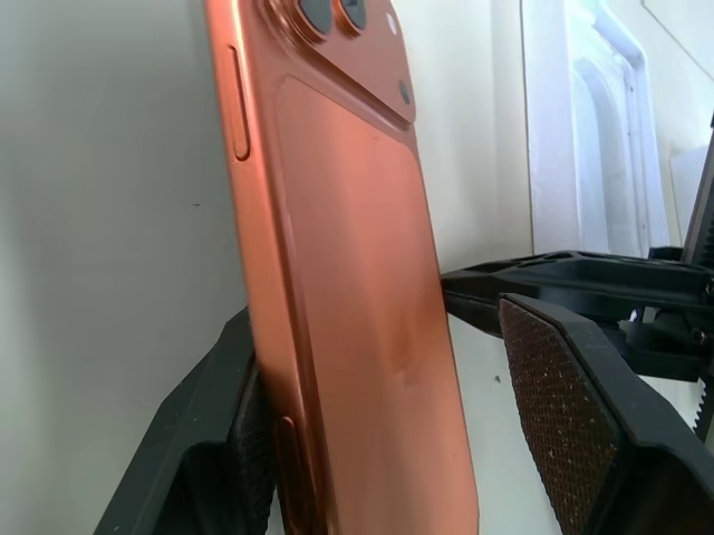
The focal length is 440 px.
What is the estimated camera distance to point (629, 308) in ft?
0.429

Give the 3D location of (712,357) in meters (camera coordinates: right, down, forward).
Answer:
(0.102, 0.025, 0.125)

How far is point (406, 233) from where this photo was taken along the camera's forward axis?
0.404 feet

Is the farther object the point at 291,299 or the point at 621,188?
the point at 621,188

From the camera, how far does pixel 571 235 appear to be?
18.8cm

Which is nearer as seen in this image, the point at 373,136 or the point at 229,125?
the point at 229,125

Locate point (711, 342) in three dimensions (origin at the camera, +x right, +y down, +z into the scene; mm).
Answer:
(103, 22, 127)

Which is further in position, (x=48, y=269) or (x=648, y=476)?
(x=48, y=269)

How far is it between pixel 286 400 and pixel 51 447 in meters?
0.049

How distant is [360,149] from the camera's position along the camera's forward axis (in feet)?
0.347

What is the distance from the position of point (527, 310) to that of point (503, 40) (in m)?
0.165

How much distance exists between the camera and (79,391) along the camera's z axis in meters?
0.083

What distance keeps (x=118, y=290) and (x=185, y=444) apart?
4.4cm

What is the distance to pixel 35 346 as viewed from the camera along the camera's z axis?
0.081 meters

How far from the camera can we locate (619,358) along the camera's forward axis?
69 millimetres

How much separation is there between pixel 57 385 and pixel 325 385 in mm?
52

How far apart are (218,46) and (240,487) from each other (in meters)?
0.066

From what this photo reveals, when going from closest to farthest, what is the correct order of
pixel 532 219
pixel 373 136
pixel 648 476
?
pixel 648 476 → pixel 373 136 → pixel 532 219

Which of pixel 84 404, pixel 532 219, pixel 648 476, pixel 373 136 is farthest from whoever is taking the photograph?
pixel 532 219

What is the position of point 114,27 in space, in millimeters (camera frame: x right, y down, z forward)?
(-53, -53, 94)

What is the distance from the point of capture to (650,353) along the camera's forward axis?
0.129 metres

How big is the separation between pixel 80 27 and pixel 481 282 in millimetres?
120

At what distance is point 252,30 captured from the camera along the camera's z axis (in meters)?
0.067
